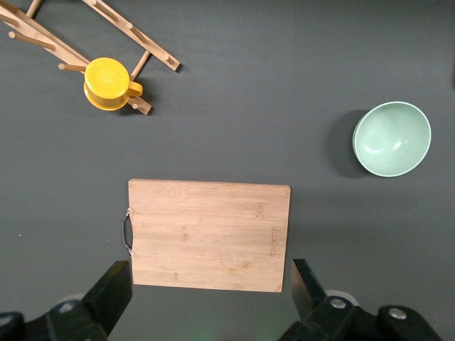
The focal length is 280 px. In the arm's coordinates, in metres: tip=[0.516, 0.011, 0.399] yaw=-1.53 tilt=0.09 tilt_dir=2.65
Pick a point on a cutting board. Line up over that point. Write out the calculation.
Cutting board: pixel (204, 234)
Spot straight below the gripper: (234, 170)
Offset right in the picture ≈ -0.065 m
Offset up in the picture ≈ -0.134 m
Picture right, in the arm's axes = (cos(yaw), sin(yaw)) = (cos(-1.53), sin(-1.53)) = (0.041, -0.999)
Picture up, in the arm's axes = (-sin(yaw), cos(yaw)) = (0.999, 0.041)
Move = offset right × picture right + offset up × picture up = -0.065 × (0.041, -0.999) + (-0.134) × (0.999, 0.041) = (-0.137, 0.059) m
New position = tip + move = (0.516, 0.011) + (-0.137, 0.059) = (0.379, 0.070) m
Distance to move = √((-0.137)² + 0.059²) = 0.149 m
Lined up before the move (within 0.02 m)? 0.149 ≥ 0.02, so no
